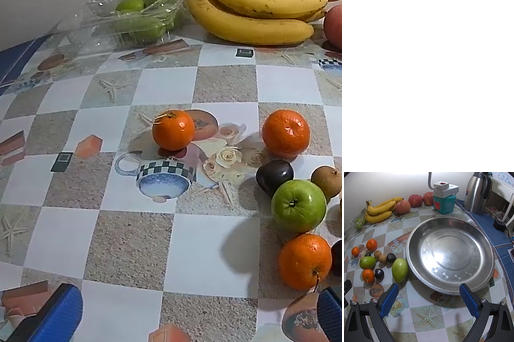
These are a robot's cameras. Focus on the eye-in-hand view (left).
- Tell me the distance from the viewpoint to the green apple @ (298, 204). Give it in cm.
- around 15.9 centimeters
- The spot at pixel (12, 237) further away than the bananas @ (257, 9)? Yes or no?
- no
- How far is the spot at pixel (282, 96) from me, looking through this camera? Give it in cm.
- around 26.8 centimeters
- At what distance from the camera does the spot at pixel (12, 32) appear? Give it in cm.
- around 51.2 centimeters
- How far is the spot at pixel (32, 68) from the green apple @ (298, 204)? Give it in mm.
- around 461 millimeters
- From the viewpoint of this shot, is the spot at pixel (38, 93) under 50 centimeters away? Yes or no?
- yes
